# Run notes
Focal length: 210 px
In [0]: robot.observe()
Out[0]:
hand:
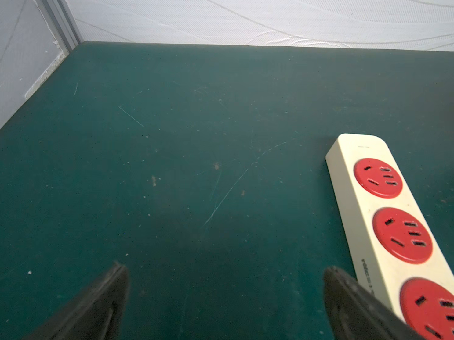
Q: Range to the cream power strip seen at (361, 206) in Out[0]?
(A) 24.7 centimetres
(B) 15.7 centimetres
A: (B) 15.7 centimetres
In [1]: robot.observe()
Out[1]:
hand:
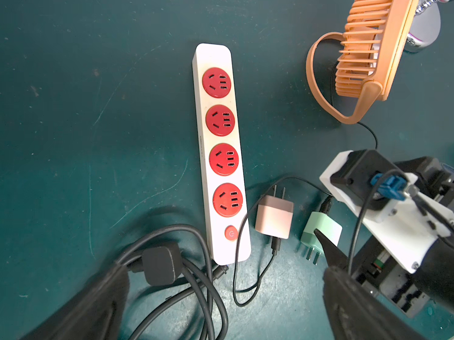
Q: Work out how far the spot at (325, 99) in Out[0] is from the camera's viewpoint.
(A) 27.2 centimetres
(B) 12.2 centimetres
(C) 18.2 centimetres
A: (A) 27.2 centimetres
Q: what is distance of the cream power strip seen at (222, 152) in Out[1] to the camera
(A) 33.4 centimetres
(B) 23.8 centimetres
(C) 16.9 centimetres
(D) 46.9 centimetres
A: (B) 23.8 centimetres
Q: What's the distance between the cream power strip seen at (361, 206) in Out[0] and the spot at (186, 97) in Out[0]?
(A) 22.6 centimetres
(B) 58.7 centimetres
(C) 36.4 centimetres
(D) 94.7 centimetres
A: (A) 22.6 centimetres
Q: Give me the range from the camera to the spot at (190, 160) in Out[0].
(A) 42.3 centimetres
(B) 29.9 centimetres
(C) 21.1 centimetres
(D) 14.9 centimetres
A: (C) 21.1 centimetres
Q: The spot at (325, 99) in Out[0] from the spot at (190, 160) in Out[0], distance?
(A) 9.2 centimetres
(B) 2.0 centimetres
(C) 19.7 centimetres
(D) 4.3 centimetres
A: (C) 19.7 centimetres
